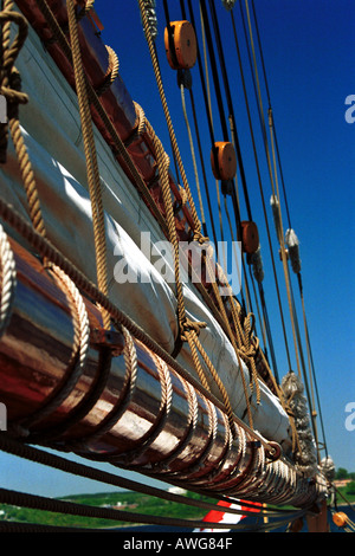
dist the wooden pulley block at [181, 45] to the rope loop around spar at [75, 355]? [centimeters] roughly 189.7 centimeters
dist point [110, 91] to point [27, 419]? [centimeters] roughly 121.8 centimeters
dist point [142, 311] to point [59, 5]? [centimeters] roughly 86.0 centimeters
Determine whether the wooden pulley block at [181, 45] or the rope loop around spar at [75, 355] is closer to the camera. The rope loop around spar is closer to the camera.
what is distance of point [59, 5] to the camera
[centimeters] About 244.8 centimeters from the camera.
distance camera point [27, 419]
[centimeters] I'd say 187.7 centimeters.
